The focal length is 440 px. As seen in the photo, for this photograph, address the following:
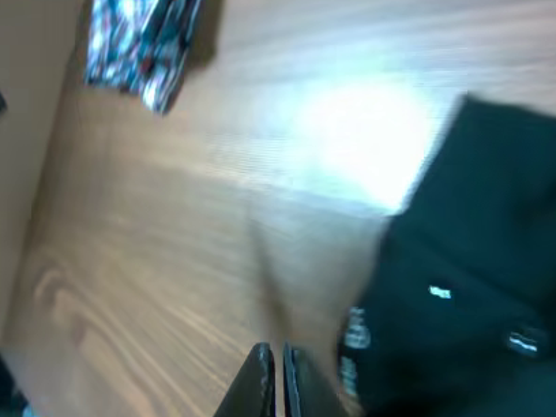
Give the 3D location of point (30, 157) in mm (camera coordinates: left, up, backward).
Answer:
(465, 97, -837)

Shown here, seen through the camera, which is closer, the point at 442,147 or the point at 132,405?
the point at 442,147

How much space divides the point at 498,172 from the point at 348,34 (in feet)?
0.575

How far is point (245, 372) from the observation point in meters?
0.076

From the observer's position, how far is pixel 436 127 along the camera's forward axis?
29.4 centimetres

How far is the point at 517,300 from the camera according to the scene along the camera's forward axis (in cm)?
23.8

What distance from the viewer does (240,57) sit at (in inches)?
18.04

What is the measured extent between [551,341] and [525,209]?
0.233 feet

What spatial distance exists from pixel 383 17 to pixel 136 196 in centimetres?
37.0

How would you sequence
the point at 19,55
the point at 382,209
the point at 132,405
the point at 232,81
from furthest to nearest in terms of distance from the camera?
the point at 19,55, the point at 132,405, the point at 232,81, the point at 382,209

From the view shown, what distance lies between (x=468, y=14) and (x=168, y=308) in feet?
1.285

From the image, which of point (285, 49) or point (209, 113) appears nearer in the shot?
point (285, 49)

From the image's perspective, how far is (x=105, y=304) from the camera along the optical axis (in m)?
0.581

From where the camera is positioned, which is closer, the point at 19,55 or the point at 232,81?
the point at 232,81

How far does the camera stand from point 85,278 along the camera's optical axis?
636 mm

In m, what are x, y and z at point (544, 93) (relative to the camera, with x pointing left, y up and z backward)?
(-0.155, 0.067, -0.250)

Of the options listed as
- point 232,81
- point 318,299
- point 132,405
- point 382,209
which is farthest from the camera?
point 132,405

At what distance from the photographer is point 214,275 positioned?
0.433 meters

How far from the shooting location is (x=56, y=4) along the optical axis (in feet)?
2.664

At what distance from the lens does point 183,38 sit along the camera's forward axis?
1.672 feet

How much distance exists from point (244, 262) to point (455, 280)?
0.198m

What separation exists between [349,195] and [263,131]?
0.121 m

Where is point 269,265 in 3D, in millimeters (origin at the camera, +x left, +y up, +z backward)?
(7, -49, -384)
